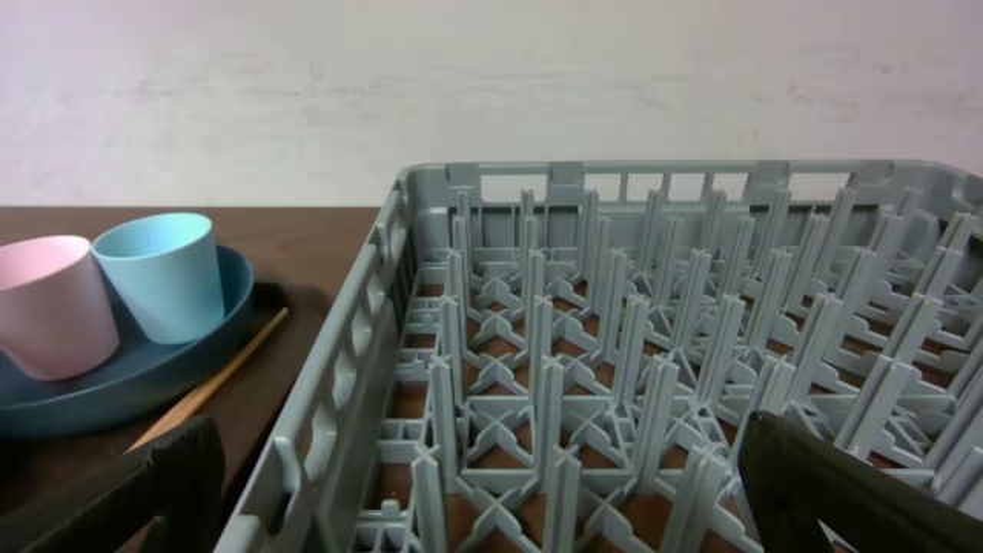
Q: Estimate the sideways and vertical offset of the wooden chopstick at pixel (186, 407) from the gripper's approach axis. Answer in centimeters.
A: Left by 19.8 centimetres, then down by 14.3 centimetres.
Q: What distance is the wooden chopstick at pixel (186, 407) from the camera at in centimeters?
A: 32.4 centimetres.
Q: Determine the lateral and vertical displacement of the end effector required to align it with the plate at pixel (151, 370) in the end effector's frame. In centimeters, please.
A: Left by 20.7 centimetres, then down by 10.9 centimetres.
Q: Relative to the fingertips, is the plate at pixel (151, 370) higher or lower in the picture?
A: Higher.
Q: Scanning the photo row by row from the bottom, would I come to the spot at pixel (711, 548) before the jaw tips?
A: Yes.
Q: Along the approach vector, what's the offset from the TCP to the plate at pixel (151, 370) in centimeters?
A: 17.8 centimetres.
